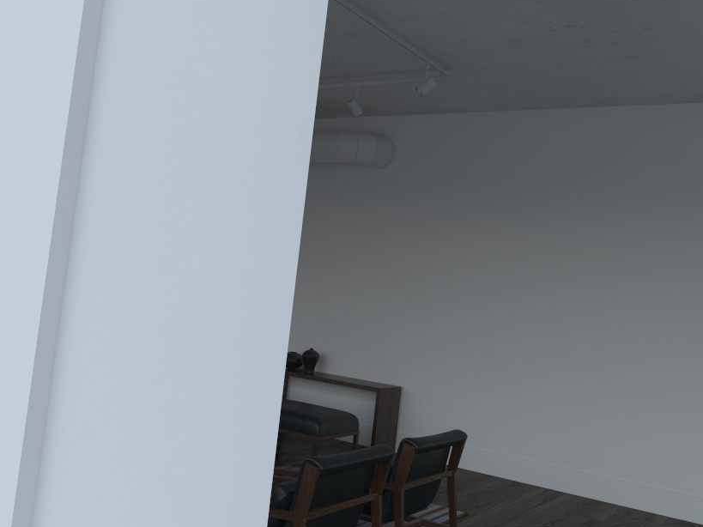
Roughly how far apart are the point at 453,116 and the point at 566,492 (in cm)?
348

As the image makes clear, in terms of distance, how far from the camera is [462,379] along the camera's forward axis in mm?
6822

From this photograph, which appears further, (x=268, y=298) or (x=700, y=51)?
(x=700, y=51)

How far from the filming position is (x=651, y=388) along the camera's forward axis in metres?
5.91

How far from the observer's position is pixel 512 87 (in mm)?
6116

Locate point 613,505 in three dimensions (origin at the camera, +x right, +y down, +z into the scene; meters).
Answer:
(2.05, 1.90, 5.95)

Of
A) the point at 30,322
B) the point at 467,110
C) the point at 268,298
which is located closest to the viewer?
the point at 268,298

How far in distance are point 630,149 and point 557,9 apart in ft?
6.93

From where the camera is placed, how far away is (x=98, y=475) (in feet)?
2.52

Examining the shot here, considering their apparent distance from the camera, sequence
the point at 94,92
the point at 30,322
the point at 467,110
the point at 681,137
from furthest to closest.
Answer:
the point at 467,110 > the point at 681,137 > the point at 30,322 > the point at 94,92

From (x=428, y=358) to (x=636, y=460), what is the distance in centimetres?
199

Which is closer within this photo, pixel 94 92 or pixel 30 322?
pixel 94 92

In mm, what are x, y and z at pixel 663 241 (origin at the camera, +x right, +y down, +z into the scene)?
(2477, -174, 5969)

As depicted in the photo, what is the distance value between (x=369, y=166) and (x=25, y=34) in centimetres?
626

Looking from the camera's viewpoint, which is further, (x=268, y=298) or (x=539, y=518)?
(x=539, y=518)

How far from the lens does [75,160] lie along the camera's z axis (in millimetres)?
719

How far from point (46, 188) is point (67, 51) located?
24cm

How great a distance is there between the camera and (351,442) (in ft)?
24.2

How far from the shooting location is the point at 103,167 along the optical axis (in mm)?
746

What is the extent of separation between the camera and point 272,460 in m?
0.99

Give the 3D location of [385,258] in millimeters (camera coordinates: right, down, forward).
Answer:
(335, -47, 7390)

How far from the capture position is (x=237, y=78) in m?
0.89

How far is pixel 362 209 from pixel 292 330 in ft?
4.80
